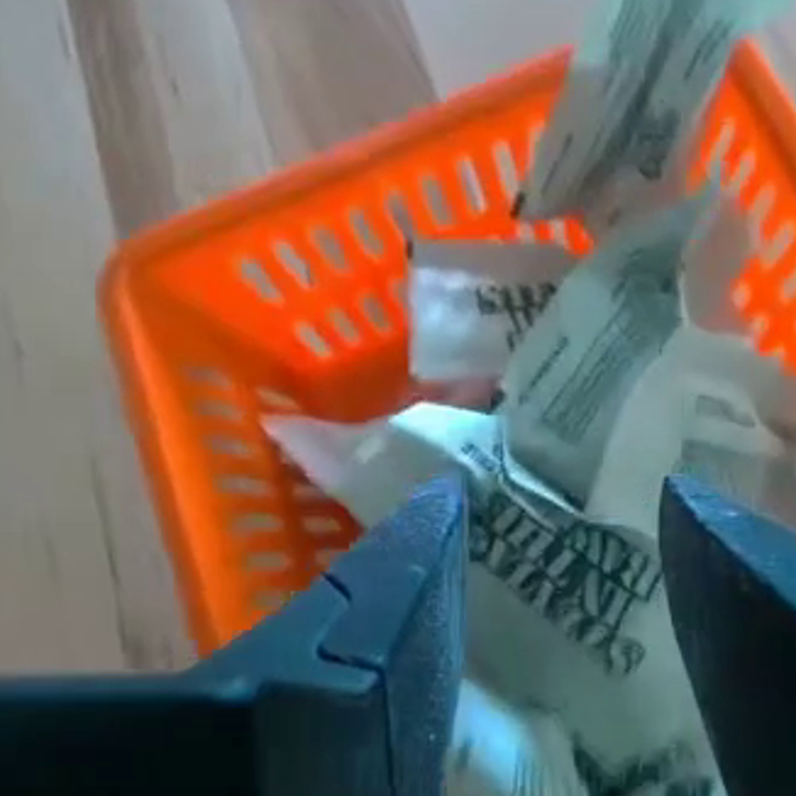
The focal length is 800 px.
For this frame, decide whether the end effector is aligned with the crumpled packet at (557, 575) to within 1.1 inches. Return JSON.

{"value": true}

